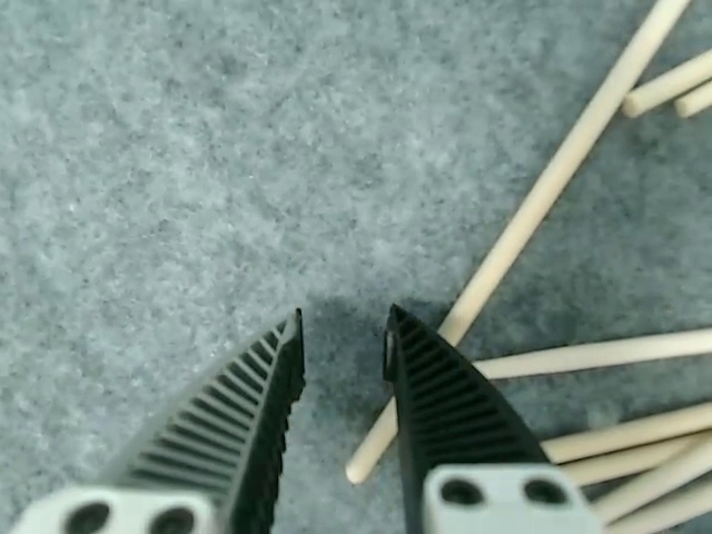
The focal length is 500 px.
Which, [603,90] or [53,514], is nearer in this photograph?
[53,514]

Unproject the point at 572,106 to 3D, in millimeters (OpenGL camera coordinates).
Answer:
(51, 37, -117)

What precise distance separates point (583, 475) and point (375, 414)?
5.5 centimetres

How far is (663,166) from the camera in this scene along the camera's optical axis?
4.67 inches

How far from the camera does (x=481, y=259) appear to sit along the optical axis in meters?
0.123

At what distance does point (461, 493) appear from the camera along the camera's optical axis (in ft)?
0.247

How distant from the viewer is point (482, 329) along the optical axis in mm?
126

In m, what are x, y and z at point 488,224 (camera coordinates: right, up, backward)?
(0.033, 0.010, -0.122)

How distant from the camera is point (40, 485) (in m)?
0.135

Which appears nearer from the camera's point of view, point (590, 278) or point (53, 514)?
point (53, 514)

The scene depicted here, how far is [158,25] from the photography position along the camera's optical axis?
0.117 meters

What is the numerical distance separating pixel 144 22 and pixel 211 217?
1.85 inches

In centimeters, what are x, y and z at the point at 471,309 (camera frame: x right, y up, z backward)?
(2.8, -1.0, -12.0)

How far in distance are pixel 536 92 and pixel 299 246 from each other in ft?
0.218

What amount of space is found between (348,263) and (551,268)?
0.162 ft

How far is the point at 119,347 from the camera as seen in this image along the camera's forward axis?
12.9 centimetres

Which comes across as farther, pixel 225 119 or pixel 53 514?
pixel 225 119

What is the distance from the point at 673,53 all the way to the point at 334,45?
78 mm

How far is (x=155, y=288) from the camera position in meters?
0.126

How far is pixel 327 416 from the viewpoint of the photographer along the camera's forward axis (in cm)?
13.0

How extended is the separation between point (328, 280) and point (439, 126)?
46 millimetres
